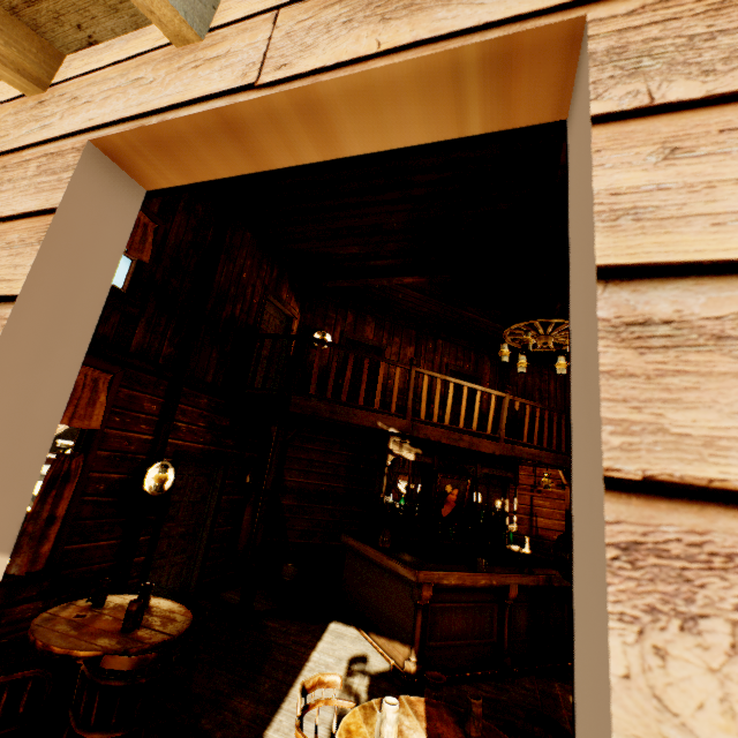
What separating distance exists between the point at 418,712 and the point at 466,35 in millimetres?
3189

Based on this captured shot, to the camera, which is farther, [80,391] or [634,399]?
[80,391]

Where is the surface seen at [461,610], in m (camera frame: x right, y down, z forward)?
(1.16, 3.02, 4.62)

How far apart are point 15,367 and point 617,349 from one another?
4.26 feet

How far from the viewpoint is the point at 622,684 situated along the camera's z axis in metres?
0.37

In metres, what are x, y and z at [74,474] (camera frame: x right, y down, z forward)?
(-3.15, 1.13, 3.95)

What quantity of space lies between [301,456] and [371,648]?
12.3ft

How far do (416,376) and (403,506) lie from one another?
364 centimetres

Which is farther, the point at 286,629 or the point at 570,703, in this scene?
the point at 286,629

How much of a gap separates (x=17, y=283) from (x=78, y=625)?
302 cm

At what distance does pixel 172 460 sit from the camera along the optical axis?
5.18 metres

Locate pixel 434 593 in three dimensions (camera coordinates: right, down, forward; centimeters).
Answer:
(79, 272, 448)

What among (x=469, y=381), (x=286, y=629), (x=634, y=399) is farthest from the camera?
(x=469, y=381)

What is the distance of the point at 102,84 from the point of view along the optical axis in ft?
3.81

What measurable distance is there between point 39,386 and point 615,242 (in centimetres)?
133

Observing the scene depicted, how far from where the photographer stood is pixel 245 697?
349cm

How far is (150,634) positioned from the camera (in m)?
2.74

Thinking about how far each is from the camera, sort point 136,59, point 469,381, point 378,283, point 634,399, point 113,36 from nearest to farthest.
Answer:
point 634,399
point 136,59
point 113,36
point 378,283
point 469,381

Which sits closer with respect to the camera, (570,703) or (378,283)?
(570,703)

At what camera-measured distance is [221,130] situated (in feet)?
3.22

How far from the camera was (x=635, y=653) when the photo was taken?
372mm

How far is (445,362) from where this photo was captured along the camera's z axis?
9.98 meters

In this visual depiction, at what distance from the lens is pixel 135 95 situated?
3.51 ft
